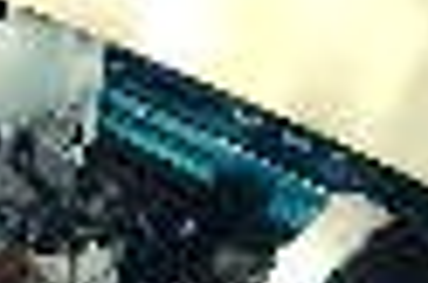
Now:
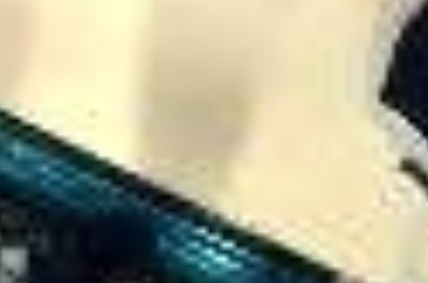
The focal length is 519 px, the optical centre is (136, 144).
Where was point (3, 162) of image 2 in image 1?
[120, 125]
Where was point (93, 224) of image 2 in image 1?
[197, 189]
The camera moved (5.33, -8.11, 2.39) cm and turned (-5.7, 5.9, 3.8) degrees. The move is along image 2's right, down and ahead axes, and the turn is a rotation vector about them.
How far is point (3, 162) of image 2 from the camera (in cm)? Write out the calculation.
In image 1: (120, 125)
Lens distortion: small
Corrected for the turn = (120, 125) rotated by (5.7, -5.9, -3.8) degrees = (63, 75)
Shift in y = 75 - 162 = -87 px
Pixels from centre = 75 - 144 = -69 px
Depth = (focal length * move down - pixels from centre * move ahead) / shift = (519 * (-8.11) - (-69) * 2.39) / (-87) = (-4209.09 - (-164.91)) / (-87) = -4044.18 / (-87) = 46.5 cm
